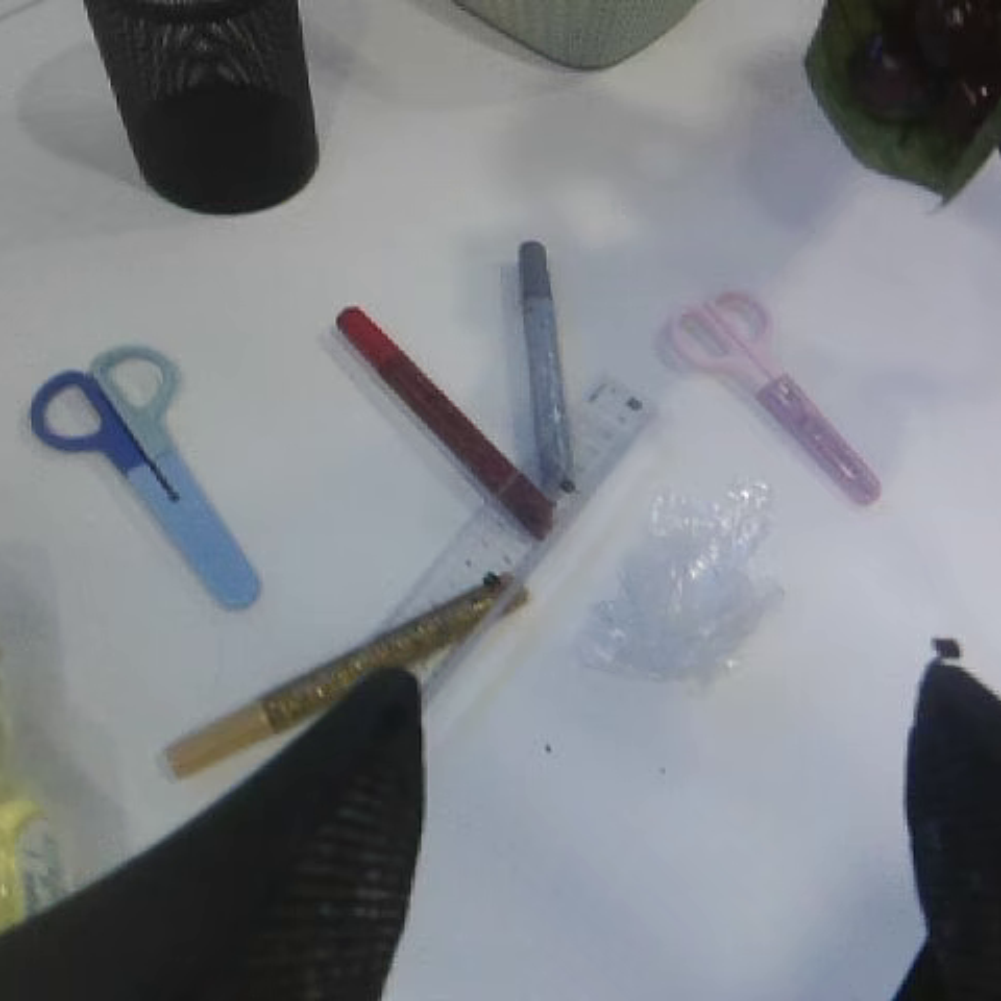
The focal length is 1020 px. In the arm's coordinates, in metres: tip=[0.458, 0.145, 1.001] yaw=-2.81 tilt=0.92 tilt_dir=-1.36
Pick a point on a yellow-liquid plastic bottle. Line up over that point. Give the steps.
Yellow-liquid plastic bottle: at (19, 853)
Spot straight below the gripper: (535, 955)
Error right in the picture ~ -0.144 m
Error up in the picture ~ 0.017 m
Picture right, in the arm's axes = (cos(yaw), sin(yaw)) = (cos(-2.81), sin(-2.81)) = (-0.946, -0.326)
Picture up, in the arm's axes = (-sin(yaw), cos(yaw)) = (0.326, -0.946)
Move = error right * picture right + error up * picture up = -0.144 * (-0.946, -0.326) + 0.017 * (0.326, -0.946) = (0.142, 0.031) m
New position = tip + move = (0.458, 0.145) + (0.142, 0.031) = (0.600, 0.176) m
Length of the move = sqrt(0.142**2 + 0.031**2) = 0.145 m
Already lined up (within 0.02 m)? 0.145 >= 0.02, so no
